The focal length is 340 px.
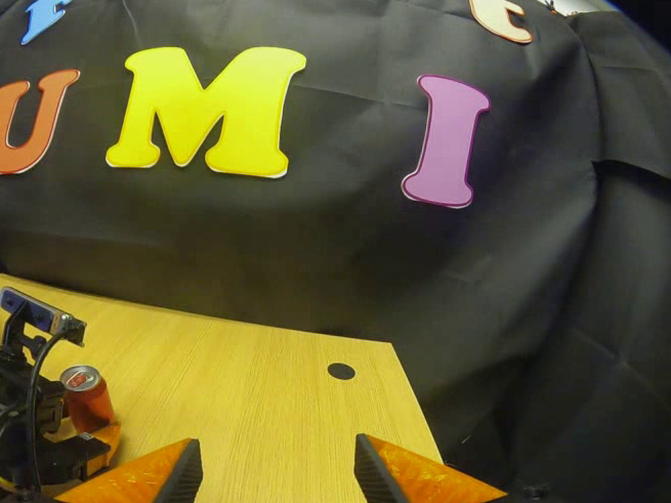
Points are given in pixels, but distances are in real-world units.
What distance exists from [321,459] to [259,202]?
1.616ft

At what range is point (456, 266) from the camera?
67.2 cm

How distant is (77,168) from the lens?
0.508 meters

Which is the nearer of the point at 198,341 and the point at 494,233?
the point at 198,341

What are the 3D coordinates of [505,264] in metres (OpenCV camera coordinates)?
(0.390, 0.019, 0.678)

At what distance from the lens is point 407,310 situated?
702mm

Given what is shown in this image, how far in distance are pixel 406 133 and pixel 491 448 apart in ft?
3.037

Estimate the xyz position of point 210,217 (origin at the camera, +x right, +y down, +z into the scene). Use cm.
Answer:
(-23.2, -7.8, 58.6)

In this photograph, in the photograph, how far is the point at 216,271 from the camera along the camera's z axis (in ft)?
2.070

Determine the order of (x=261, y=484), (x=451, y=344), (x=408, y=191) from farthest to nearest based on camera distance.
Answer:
(x=451, y=344)
(x=408, y=191)
(x=261, y=484)

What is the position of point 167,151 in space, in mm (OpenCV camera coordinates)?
(-302, -228, 535)

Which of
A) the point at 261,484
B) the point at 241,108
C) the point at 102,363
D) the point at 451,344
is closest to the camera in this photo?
the point at 261,484

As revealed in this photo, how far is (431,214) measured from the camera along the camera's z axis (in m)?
0.626

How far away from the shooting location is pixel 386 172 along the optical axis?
23.29 inches

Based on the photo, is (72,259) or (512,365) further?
(512,365)

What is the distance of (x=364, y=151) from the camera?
0.578m

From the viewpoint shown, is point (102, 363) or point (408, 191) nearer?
point (102, 363)

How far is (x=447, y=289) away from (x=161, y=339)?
1.998ft

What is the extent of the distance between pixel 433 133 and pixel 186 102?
46.4cm

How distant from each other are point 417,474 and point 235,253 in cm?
57.9

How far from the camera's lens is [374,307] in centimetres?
69.7

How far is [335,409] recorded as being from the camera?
47.4cm

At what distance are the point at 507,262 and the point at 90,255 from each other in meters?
0.931
